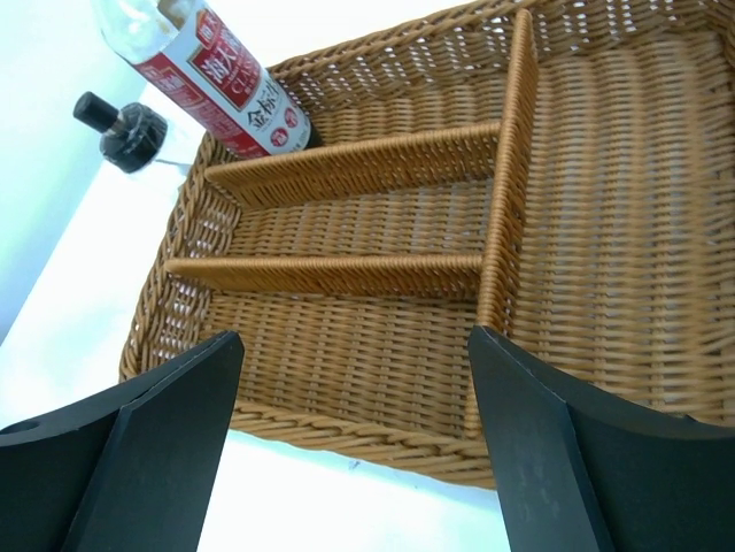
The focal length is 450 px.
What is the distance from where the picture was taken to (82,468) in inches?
2.68

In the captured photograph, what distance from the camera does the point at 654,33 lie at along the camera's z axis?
278mm

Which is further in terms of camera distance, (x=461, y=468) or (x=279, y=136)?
(x=279, y=136)

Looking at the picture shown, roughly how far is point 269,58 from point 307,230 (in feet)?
0.90

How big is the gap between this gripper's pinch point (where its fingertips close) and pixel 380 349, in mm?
148

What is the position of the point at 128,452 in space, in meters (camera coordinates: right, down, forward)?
(-0.043, 0.031, 0.080)

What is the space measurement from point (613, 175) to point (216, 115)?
0.856ft

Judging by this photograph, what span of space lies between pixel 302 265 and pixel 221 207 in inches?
6.26

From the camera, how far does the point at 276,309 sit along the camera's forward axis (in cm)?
34.6

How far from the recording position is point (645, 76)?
275mm

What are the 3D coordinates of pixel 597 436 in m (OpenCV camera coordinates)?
(0.033, 0.023, 0.065)

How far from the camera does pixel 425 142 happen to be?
279mm

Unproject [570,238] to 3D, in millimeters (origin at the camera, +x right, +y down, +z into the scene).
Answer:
(116, -24, 260)

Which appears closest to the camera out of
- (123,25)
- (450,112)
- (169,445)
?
(169,445)

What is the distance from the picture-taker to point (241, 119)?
0.32 metres

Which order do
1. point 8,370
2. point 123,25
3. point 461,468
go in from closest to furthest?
point 461,468 < point 123,25 < point 8,370

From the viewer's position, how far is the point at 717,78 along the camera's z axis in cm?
25.4

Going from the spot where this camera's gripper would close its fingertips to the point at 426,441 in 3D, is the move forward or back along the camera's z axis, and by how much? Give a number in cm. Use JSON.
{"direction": "forward", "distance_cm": 5.4}

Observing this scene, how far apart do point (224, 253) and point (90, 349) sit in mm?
201

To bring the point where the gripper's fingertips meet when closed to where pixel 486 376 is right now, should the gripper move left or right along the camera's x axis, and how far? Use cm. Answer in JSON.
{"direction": "right", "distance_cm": 3.8}

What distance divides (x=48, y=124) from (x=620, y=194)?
72.4 centimetres

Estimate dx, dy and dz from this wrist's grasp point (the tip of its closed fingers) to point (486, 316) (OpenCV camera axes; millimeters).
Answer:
(60, -2, 62)

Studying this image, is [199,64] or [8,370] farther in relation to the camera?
[8,370]

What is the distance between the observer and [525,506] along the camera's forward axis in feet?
0.32

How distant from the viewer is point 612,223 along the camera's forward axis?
0.25m

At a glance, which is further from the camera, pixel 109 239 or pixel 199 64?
pixel 109 239

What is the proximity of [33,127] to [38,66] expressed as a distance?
82mm
